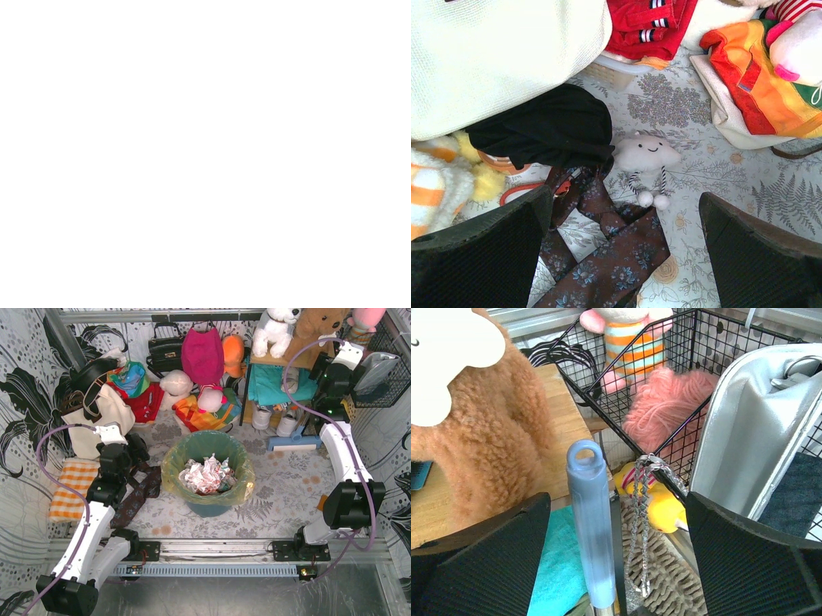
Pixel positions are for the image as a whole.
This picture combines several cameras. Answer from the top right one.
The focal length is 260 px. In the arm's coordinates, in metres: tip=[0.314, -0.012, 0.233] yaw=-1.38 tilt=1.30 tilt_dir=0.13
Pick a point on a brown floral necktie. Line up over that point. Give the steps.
Brown floral necktie: pixel (614, 261)
Going straight down, the gripper lands at: (594, 239)
Offset right in the picture ≈ 0.021 m
Offset up in the picture ≈ -0.028 m
Picture right, in the arm's axes = (cos(yaw), sin(yaw)) = (cos(-1.38), sin(-1.38)) = (0.190, -0.982)
Picture up, in the arm's axes = (-sin(yaw), cos(yaw)) = (0.982, 0.190)
Move = offset right × picture right + offset up × picture up = 0.021 × (0.190, -0.982) + (-0.028) × (0.982, 0.190) = (-0.024, -0.026) m
Target = tip + move = (0.314, -0.012) + (-0.024, -0.026) = (0.290, -0.038) m
Length of the move = √((-0.024)² + (-0.026)²) = 0.035 m
Lined up to begin with (within 0.02 m)? 0.035 ≥ 0.02, so no
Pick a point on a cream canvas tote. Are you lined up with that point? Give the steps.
Cream canvas tote: pixel (492, 62)
Going straight down, the gripper lands at: (594, 239)
Offset right in the picture ≈ -0.129 m
Offset up in the picture ≈ 0.162 m
Picture right, in the arm's axes = (cos(yaw), sin(yaw)) = (cos(-1.38), sin(-1.38)) = (0.190, -0.982)
Picture up, in the arm's axes = (-sin(yaw), cos(yaw)) = (0.982, 0.190)
Move = offset right × picture right + offset up × picture up = -0.129 × (0.190, -0.982) + 0.162 × (0.982, 0.190) = (0.135, 0.157) m
Target = tip + move = (0.314, -0.012) + (0.135, 0.157) = (0.449, 0.145) m
Length of the move = √(0.135² + 0.157²) = 0.207 m
Lined up (within 0.02 m)? 0.207 ≥ 0.02, so no
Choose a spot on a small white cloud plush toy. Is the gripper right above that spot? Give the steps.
Small white cloud plush toy: pixel (645, 151)
Going straight down, the gripper lands at: (594, 239)
Offset right in the picture ≈ 0.056 m
Offset up in the picture ≈ 0.111 m
Picture right, in the arm's axes = (cos(yaw), sin(yaw)) = (cos(-1.38), sin(-1.38)) = (0.190, -0.982)
Picture up, in the arm's axes = (-sin(yaw), cos(yaw)) = (0.982, 0.190)
Move = offset right × picture right + offset up × picture up = 0.056 × (0.190, -0.982) + 0.111 × (0.982, 0.190) = (0.120, -0.034) m
Target = tip + move = (0.314, -0.012) + (0.120, -0.034) = (0.434, -0.046) m
Length of the move = √(0.120² + (-0.034)²) = 0.125 m
Lined up (within 0.02 m)? 0.125 ≥ 0.02, so no
